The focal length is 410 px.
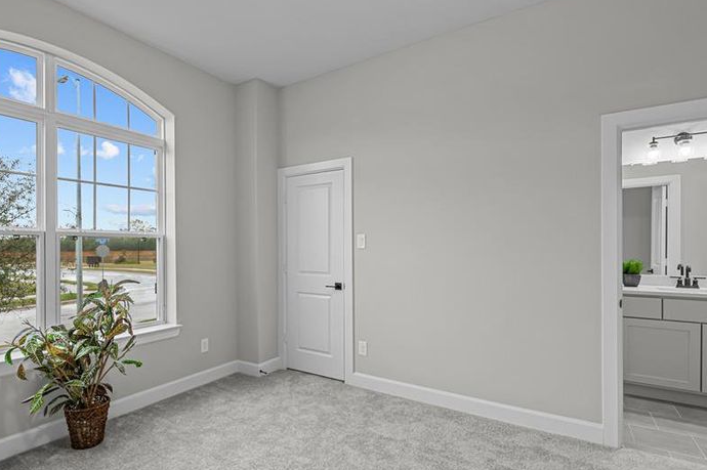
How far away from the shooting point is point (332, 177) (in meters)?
3.90

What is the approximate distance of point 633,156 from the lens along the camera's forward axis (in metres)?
4.24

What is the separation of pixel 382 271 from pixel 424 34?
6.32 ft

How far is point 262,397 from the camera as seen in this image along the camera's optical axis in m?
3.31

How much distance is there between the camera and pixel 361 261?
3.69m

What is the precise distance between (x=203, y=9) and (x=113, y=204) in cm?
157

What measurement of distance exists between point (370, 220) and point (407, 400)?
1536 millimetres

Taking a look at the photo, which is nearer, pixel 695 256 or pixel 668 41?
pixel 668 41

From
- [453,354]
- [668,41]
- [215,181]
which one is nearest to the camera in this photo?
[668,41]

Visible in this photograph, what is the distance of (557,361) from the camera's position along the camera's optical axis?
9.40 feet

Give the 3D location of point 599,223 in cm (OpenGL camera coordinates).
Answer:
(155, 7, -277)

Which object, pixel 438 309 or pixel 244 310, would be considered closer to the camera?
pixel 438 309

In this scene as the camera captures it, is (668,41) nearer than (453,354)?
Yes

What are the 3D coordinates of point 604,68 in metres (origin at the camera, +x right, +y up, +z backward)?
(1.57, 1.05, -2.79)

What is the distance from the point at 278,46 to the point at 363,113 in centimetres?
90

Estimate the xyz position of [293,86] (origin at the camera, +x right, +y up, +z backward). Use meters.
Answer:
(-0.62, 1.49, -4.15)

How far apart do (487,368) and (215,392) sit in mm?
2219

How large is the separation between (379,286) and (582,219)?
157cm

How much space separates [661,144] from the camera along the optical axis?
413cm

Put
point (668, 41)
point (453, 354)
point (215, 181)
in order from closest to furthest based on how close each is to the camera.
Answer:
point (668, 41)
point (453, 354)
point (215, 181)

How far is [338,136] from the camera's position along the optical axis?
12.6ft

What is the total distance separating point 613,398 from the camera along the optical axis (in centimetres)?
267

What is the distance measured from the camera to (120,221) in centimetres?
310
